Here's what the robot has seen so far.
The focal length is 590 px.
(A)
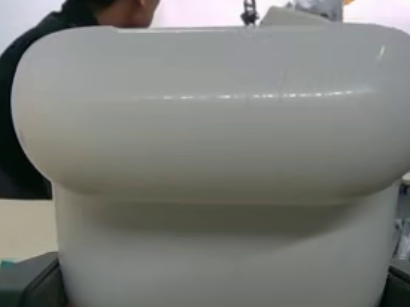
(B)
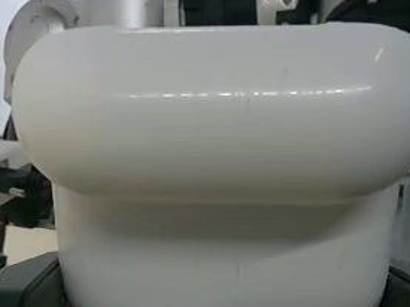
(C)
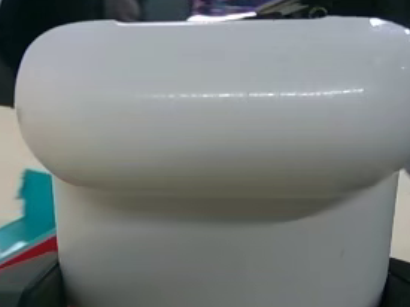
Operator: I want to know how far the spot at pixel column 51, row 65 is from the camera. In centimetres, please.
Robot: 7.9 cm
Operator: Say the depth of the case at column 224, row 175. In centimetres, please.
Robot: 7.4 cm
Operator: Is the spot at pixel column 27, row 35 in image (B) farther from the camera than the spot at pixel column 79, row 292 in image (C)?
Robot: yes
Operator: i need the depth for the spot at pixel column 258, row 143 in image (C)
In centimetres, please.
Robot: 7.2 cm
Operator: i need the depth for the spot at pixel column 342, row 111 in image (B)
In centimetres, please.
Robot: 7.2 cm
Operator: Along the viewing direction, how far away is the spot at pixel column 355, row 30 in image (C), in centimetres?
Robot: 7.8 cm
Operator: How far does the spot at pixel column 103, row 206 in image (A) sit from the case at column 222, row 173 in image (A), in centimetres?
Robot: 2.0 cm
